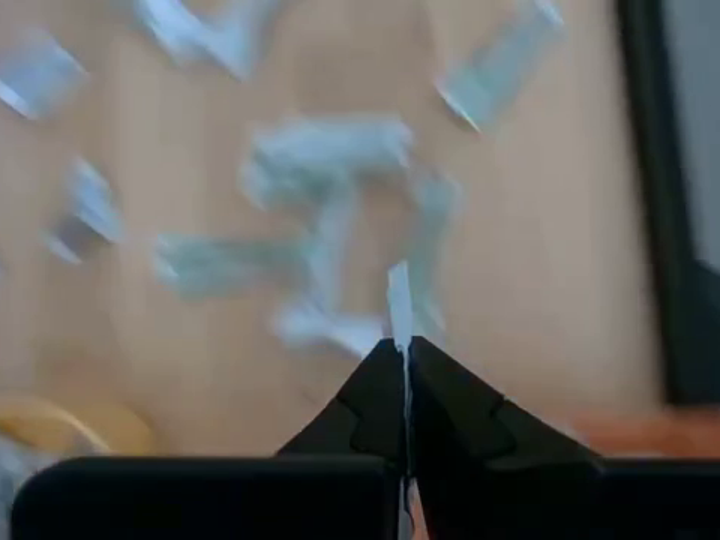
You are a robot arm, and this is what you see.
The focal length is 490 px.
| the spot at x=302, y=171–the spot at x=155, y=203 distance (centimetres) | 8.5 |
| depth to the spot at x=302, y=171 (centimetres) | 26.8 |
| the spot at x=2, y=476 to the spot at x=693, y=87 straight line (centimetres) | 43.8 |
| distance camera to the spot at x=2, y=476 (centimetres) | 23.2 |
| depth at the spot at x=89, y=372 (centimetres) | 25.8 |
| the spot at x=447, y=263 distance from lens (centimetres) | 27.4 |
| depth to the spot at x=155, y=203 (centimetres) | 27.1 |
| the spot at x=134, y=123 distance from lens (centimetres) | 27.7 |
